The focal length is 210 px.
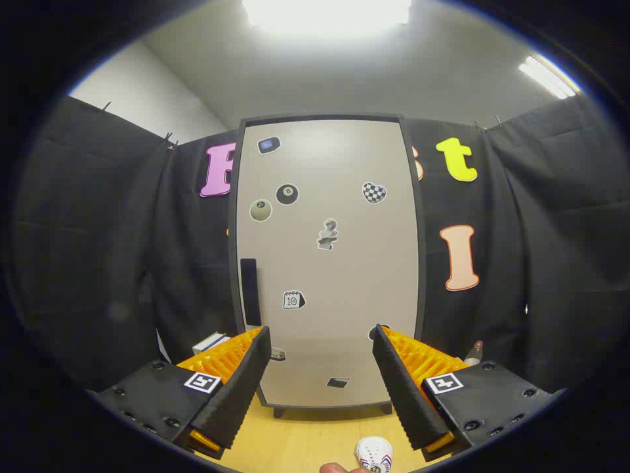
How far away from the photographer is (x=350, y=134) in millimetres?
404

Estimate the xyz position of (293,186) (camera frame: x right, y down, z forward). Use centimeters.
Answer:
(-4.2, -11.2, 40.6)

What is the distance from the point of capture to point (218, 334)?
0.67 metres

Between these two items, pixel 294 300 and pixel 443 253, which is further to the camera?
pixel 443 253

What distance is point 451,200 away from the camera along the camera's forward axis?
76.0cm

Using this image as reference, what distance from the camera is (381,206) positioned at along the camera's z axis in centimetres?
38.8

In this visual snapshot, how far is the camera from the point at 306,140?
41.1 cm

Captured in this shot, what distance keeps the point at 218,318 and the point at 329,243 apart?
74.3 cm

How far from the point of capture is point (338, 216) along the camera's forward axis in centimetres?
39.4

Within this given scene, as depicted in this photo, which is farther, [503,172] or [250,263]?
[503,172]

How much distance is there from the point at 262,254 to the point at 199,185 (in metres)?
0.80

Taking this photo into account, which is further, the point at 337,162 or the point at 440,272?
the point at 440,272

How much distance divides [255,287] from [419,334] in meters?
0.35

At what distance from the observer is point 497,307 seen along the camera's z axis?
2.171 feet

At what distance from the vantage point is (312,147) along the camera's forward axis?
16.10 inches

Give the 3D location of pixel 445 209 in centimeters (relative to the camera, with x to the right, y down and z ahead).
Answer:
(53.3, -13.5, 76.1)

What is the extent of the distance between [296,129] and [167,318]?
3.629 feet
